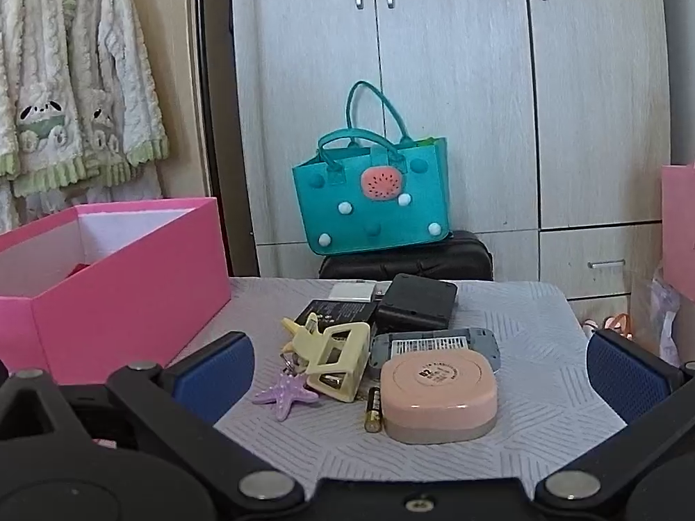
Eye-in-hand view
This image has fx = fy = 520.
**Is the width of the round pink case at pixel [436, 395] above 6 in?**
No

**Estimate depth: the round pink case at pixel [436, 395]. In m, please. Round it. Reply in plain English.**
The round pink case at pixel [436, 395] sits 0.29 m from the camera.

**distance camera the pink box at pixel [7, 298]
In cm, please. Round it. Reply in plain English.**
The pink box at pixel [7, 298] appears at a camera distance of 23 cm.

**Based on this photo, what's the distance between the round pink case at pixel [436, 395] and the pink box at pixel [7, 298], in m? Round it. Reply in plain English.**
Measured point to point, the round pink case at pixel [436, 395] and the pink box at pixel [7, 298] are 0.26 m apart.

